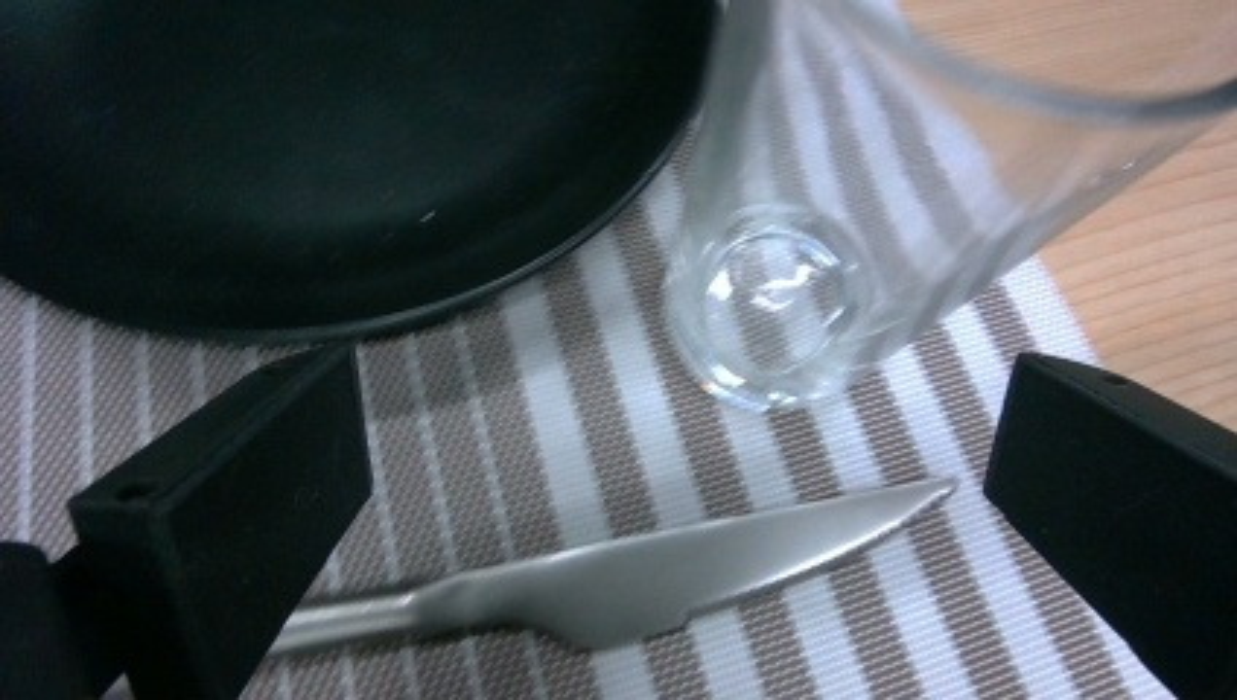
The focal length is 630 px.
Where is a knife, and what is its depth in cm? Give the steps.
Position in the image: (614, 576)
Edges: (607, 543), (628, 643)
Apparent span = √((628 - 607)² + (643 - 543)²) = 102 px
Real span ≈ 2.2 cm
Distance from the camera = focal length × real span / apparent span = 630 × 2.2 / 102 = 13.6 cm
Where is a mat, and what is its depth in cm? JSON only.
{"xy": [497, 424], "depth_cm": 15.5}
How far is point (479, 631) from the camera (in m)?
0.138
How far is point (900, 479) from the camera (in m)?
0.155
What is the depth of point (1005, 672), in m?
0.141
